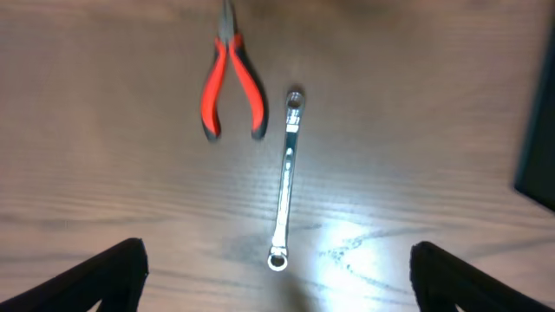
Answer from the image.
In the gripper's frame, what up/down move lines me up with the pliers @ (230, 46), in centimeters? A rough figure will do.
5 centimeters up
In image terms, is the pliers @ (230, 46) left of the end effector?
yep
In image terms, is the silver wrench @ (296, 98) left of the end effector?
nope
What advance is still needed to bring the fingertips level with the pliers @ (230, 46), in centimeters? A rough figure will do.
16 centimeters
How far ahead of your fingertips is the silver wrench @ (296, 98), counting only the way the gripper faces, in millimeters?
157 millimeters
